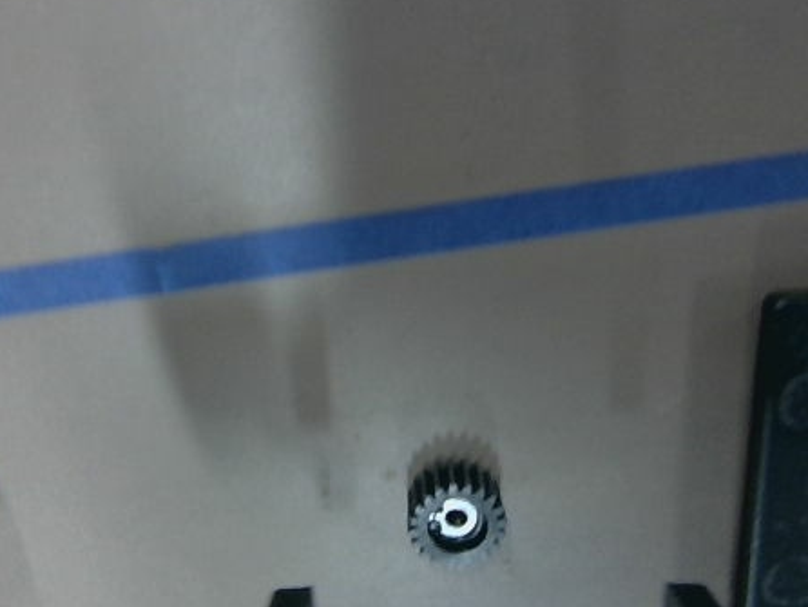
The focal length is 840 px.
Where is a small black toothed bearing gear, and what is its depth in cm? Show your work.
Location: (455, 493)
Opposite edges: (457, 437), (457, 564)
Apparent size = 564 − 437 = 127 px
Physical size ≈ 2.9 cm
Distance = focal length × physical size / apparent size = 840 × 2.9 / 127 = 19.2 cm
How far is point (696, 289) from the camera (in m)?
0.177
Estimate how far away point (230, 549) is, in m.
0.195
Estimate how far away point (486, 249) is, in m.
0.173
